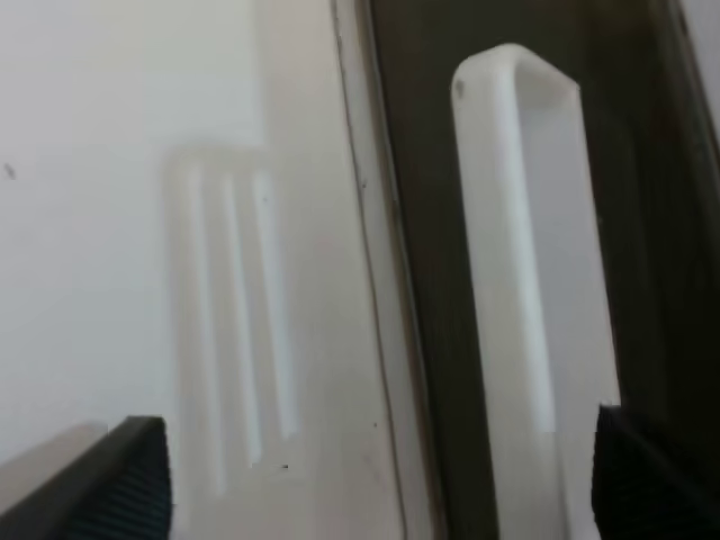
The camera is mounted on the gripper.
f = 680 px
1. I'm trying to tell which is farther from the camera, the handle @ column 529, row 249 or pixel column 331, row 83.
Pixel column 331, row 83
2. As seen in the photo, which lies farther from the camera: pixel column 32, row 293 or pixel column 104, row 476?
Pixel column 32, row 293
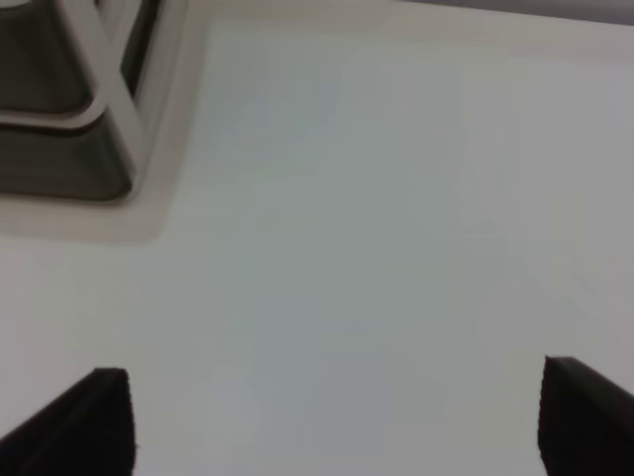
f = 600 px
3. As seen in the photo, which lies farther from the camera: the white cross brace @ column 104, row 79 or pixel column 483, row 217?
Pixel column 483, row 217
